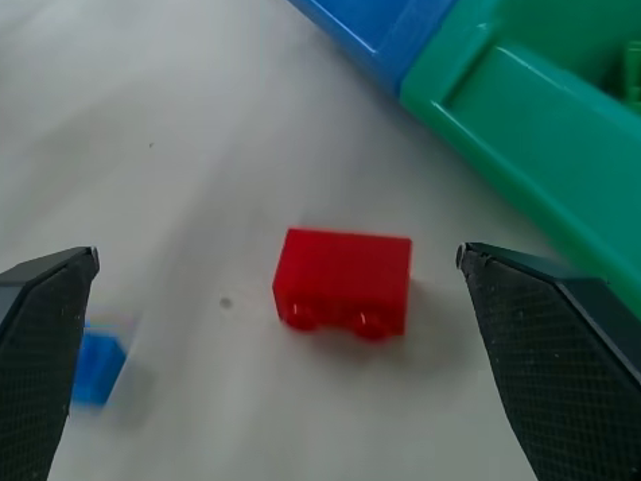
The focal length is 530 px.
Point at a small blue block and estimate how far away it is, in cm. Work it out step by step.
Location: (98, 357)
Edge pixels: (93, 404), (105, 335)
Apparent span = sqrt((105 - 93)^2 + (404 - 335)^2) = 70 px
Actual span: about 1.7 cm
Depth = focal length * actual span / apparent span = 530 * 1.7 / 70 = 12.9 cm
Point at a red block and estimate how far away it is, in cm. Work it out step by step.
Location: (345, 280)
Edge pixels: (275, 279), (406, 290)
Apparent span = sqrt((406 - 275)^2 + (290 - 279)^2) = 131 px
Actual span: about 3.0 cm
Depth = focal length * actual span / apparent span = 530 * 3.0 / 131 = 12.1 cm
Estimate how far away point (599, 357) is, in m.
0.063
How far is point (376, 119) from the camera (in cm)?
17.6
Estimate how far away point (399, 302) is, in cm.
11.3
